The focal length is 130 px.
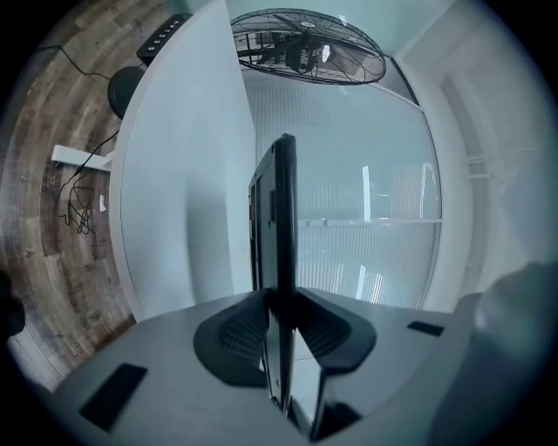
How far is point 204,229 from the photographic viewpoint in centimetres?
14.6

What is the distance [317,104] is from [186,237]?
36.35 inches

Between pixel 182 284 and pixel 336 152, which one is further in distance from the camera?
pixel 336 152

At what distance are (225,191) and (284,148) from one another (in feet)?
0.568

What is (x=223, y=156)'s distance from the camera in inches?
8.03

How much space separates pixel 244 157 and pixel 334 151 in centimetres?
50.7

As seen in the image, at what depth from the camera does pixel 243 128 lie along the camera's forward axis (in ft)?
1.090

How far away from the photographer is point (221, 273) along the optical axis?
0.194m

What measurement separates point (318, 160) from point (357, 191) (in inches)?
10.67

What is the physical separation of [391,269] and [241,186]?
100.8 cm

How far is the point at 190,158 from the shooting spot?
10.9 centimetres

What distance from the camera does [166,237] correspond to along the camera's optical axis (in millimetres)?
82

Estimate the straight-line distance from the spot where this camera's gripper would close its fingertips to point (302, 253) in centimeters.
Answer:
56.9

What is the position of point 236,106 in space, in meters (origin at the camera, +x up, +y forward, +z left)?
(0.280, 0.244, 0.103)

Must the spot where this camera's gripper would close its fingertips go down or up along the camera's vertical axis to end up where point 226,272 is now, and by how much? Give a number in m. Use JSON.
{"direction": "down", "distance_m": 0.034}

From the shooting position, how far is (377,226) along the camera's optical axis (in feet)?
2.175

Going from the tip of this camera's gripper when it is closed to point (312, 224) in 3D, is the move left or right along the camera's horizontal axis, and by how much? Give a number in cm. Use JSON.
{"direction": "right", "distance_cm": 15.6}

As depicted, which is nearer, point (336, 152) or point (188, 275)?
point (188, 275)

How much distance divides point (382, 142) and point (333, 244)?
2.364 ft

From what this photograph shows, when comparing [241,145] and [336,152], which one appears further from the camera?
[336,152]

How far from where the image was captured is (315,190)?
639 millimetres

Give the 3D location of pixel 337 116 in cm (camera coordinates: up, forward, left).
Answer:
(63.2, 60.6, -34.1)

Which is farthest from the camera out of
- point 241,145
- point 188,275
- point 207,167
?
point 241,145

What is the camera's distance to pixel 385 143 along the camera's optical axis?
62.2cm

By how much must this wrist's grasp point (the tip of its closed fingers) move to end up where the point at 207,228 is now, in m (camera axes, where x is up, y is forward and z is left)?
(0.047, 0.043, 0.100)

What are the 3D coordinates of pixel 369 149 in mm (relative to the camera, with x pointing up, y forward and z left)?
(439, 626, -528)

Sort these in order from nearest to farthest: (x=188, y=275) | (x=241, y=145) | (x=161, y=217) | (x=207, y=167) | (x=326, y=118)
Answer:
(x=161, y=217) → (x=188, y=275) → (x=207, y=167) → (x=241, y=145) → (x=326, y=118)
